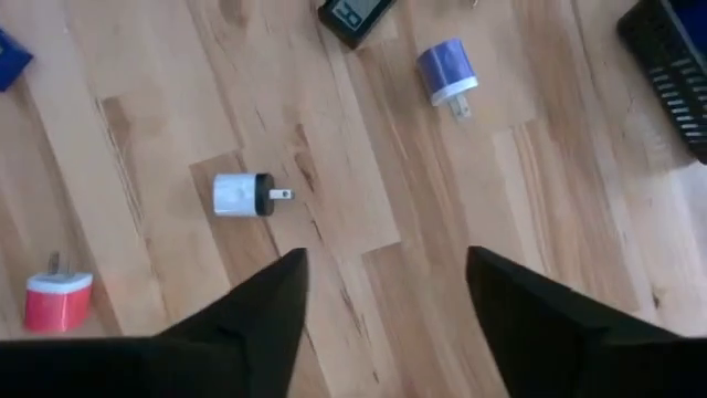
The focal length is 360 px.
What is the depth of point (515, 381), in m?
0.081
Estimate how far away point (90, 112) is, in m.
0.257
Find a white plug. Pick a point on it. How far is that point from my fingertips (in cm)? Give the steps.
Where the fingertips would meet: pixel (395, 260), depth ≈ 10.9 cm
White plug: pixel (240, 194), depth ≈ 23.4 cm
Forward = object depth − fingertip depth = 23.4 − 10.9 = 12.5 cm
Right of the fingertips ≈ -8.9 cm
Down from the fingertips ≈ -2.2 cm
Distance = √(forward² + right² + down²) = √(12.5² + (-8.9)² + (-2.2)²) = 15.5 cm
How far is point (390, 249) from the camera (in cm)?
27.2
